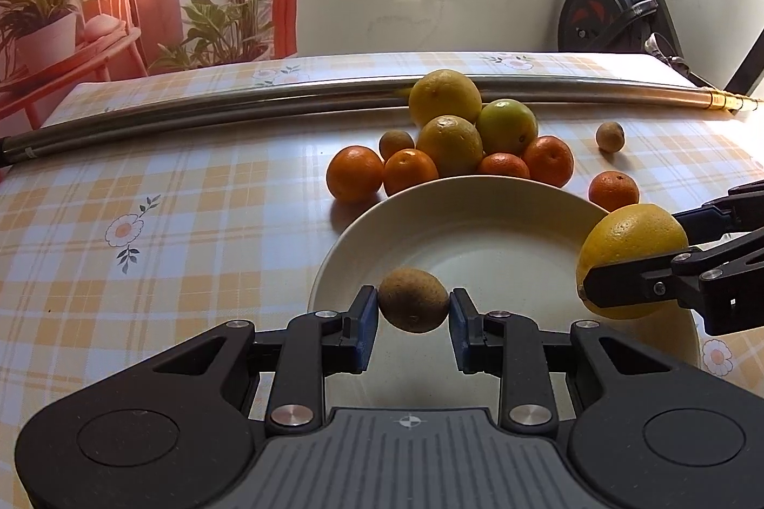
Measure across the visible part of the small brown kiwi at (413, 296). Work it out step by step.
Physical size ≈ 2.4 cm
Edges: (413, 268), (413, 332)
Apparent size = 332 - 268 = 64 px
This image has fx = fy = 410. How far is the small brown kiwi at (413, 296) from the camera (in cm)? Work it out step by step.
Distance from the camera = focal length · physical size / apparent size = 410 · 2.4 / 64 = 15.4 cm
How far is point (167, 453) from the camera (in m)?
0.044
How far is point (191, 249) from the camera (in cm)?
22.1
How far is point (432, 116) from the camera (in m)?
0.291
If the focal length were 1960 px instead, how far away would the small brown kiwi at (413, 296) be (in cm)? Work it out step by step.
Distance from the camera = focal length · physical size / apparent size = 1960 · 2.4 / 64 = 73.5 cm
